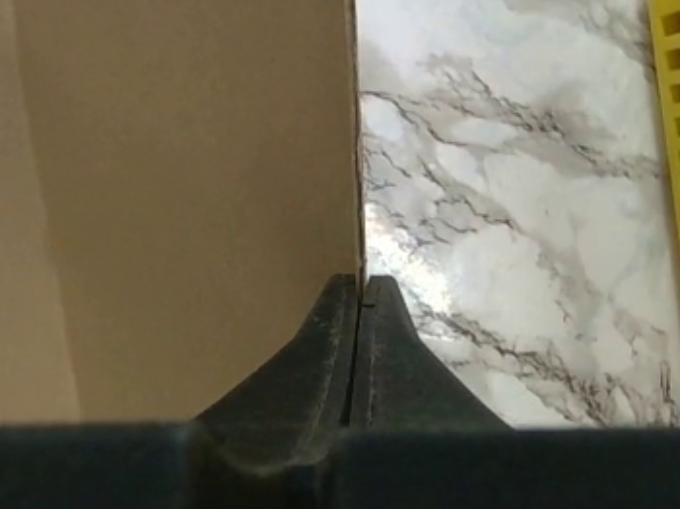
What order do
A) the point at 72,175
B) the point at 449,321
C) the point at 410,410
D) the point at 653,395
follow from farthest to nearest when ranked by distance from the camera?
the point at 653,395, the point at 449,321, the point at 72,175, the point at 410,410

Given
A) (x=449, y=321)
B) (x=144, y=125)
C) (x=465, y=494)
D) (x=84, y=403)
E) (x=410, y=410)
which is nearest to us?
(x=465, y=494)

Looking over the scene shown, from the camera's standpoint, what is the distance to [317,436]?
0.076 m

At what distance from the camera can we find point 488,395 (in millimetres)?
336

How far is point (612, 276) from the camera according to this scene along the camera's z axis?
0.339 metres

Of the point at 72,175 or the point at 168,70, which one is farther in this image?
the point at 72,175

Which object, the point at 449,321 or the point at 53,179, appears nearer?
the point at 53,179

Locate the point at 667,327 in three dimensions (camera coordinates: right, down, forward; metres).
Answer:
(0.153, 0.034, 0.351)

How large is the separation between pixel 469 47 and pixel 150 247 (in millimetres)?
155

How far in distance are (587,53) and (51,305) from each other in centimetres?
23.3

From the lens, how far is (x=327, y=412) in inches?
3.28

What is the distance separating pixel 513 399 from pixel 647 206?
0.106 metres

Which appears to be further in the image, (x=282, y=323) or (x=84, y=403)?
(x=84, y=403)

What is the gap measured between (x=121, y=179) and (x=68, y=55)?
0.040 m

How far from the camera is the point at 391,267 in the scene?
31.5 cm

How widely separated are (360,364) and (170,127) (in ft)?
0.425

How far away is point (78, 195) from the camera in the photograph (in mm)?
247

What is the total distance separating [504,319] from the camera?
0.330 m

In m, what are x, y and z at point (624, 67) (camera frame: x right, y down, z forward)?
(0.125, -0.082, 0.322)

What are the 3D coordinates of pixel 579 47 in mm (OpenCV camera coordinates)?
(103, -89, 315)

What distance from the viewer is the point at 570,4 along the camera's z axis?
31.1cm

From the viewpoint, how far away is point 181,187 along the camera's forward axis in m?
0.213

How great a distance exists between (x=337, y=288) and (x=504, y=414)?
0.747ft
